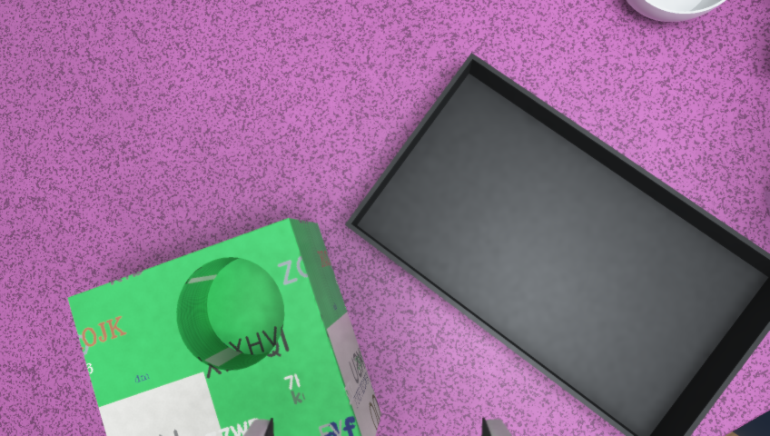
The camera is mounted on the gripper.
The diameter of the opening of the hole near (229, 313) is 5.0 cm.
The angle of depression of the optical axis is 84°.
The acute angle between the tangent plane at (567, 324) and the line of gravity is 90°.
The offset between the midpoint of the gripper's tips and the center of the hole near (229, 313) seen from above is 7.7 cm.
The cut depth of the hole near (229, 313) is 2.9 cm.
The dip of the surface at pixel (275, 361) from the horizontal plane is 0°.
